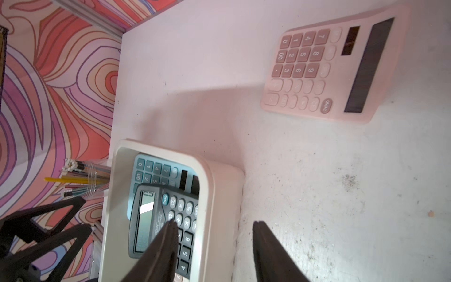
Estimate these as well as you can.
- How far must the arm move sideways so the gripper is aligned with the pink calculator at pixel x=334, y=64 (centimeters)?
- 15.0 centimeters to the right.
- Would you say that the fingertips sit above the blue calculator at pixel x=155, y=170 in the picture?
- No.
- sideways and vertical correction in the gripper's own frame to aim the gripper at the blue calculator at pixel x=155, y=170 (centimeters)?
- 11.4 centimeters to the left, then 8.5 centimeters down.
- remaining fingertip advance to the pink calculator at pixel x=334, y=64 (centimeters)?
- 16.3 centimeters.
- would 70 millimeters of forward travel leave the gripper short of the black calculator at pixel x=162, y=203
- Yes.
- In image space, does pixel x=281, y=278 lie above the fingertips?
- No.
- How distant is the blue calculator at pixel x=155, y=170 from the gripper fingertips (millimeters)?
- 221 millimeters.
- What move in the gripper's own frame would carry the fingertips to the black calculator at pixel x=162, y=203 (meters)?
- 0.090 meters to the left, then 0.107 meters down, then 0.120 meters forward.
